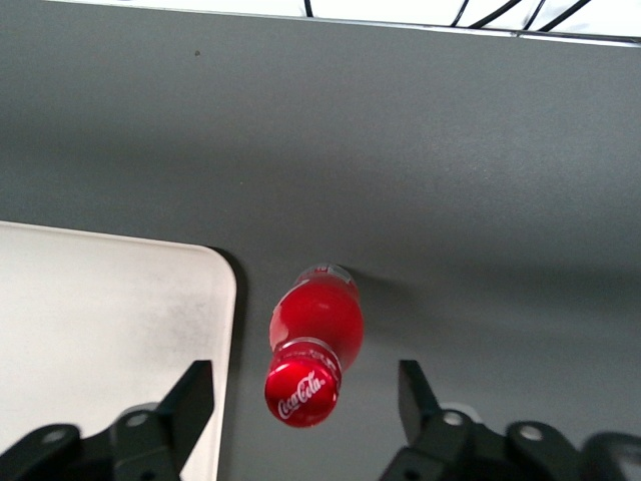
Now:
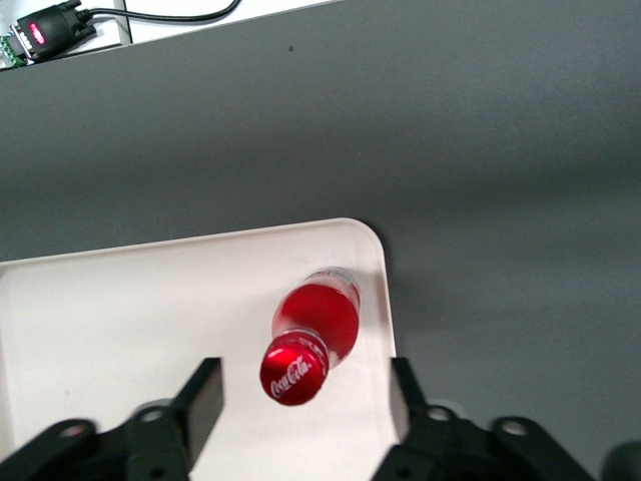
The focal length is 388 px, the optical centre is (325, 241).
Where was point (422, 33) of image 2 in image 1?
[335, 76]
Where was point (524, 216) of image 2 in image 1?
[389, 291]
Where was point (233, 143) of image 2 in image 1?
[113, 138]
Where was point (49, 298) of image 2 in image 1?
out of view
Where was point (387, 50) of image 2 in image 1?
[295, 84]
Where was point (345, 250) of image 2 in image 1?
[202, 278]
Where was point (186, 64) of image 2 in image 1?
[82, 38]
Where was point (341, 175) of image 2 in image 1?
[216, 201]
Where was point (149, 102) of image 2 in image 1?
[32, 68]
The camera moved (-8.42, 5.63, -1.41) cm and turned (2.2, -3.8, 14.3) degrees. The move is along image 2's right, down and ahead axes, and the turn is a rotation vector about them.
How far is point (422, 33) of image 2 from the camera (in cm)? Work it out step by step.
Match in image 1: (335, 76)
Lens distortion: small
Corrected for the turn = (335, 76) rotated by (-2.2, 3.8, -14.3) degrees = (322, 93)
Disparity in x = 322 - 422 = -100 px
Pixels from centre = 322 - 325 = -3 px
Depth = (focal length · move right - pixels from centre · move ahead) / disparity = (388 · (-8.42) - (-3) · (-1.41)) / (-100) = (-3266.96 - 4.23) / (-100) = -3271.19 / (-100) = 32.7 cm
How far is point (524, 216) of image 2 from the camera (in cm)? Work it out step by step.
Match in image 1: (389, 291)
Lens distortion: small
Corrected for the turn = (389, 291) rotated by (-2.2, 3.8, -14.3) degrees = (428, 286)
Disparity in x = 428 - 524 = -96 px
Pixels from centre = 428 - 325 = 103 px
Depth = (focal length · move right - pixels from centre · move ahead) / disparity = (388 · (-8.42) - 103 · (-1.41)) / (-96) = (-3266.96 - (-145.23)) / (-96) = -3121.73 / (-96) = 32.5 cm
